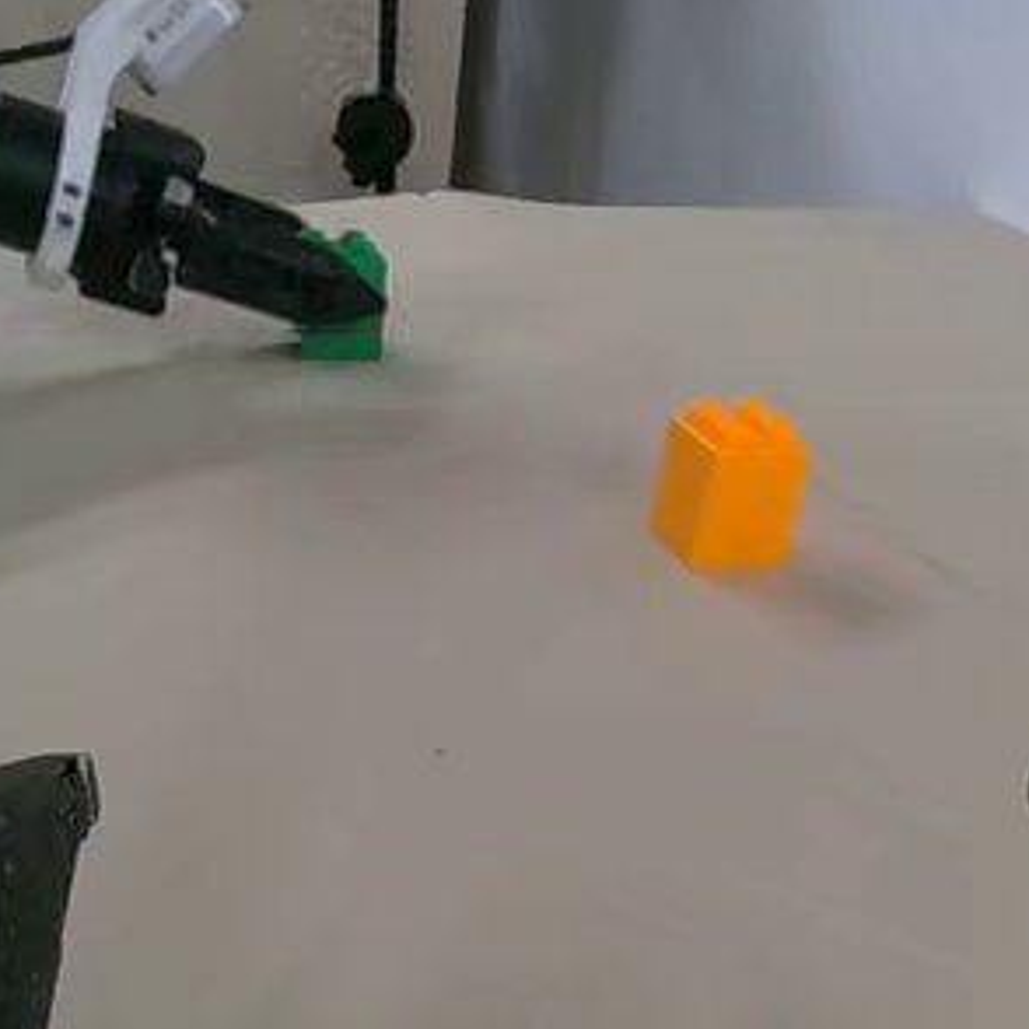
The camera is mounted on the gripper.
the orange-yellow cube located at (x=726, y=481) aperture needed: 4 cm
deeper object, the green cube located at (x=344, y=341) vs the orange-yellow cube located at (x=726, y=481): The green cube
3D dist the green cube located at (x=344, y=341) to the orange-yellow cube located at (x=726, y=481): 19 cm
